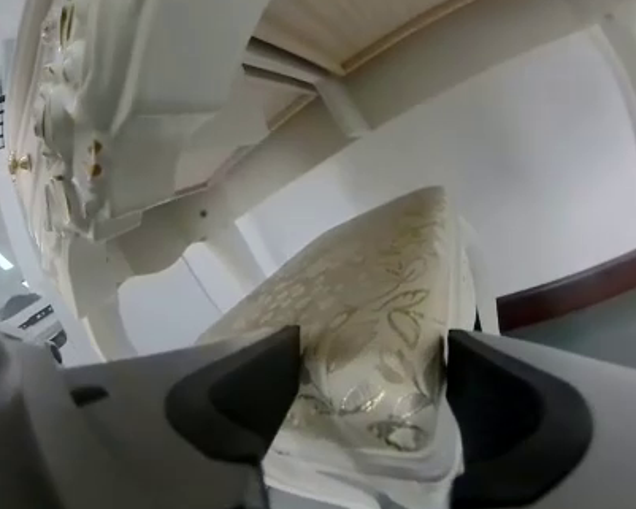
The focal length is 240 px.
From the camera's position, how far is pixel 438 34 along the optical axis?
19.5cm

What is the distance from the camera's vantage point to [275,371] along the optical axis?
8.4cm

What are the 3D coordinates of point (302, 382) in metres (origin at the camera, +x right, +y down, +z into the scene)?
(-0.008, 0.055, 0.102)

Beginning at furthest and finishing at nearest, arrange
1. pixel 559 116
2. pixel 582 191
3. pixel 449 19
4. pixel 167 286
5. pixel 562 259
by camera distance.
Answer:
pixel 167 286, pixel 562 259, pixel 582 191, pixel 559 116, pixel 449 19

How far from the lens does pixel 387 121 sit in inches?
11.28

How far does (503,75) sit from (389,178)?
0.29 meters

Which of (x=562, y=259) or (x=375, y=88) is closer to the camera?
(x=375, y=88)

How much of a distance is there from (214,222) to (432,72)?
535 millimetres

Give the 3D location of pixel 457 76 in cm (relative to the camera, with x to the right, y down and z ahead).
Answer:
(16.8, -22.1, 21.5)

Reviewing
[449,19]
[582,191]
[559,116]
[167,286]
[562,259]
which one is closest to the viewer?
[449,19]

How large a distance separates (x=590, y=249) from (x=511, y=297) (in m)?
0.20

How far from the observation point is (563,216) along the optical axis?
0.30 m

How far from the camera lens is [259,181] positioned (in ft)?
1.47

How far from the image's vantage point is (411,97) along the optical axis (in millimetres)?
256

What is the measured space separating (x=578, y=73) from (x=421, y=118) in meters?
0.30

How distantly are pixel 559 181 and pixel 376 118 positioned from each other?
357 millimetres

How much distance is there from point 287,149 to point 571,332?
0.68 m

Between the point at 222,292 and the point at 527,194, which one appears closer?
the point at 527,194

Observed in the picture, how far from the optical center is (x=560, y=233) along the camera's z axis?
0.32m

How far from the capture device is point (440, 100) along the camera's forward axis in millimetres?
327

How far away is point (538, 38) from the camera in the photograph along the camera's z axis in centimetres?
13.8

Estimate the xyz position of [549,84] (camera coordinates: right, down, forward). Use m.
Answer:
(0.371, -0.270, 0.215)

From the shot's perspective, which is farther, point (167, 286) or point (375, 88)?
point (167, 286)
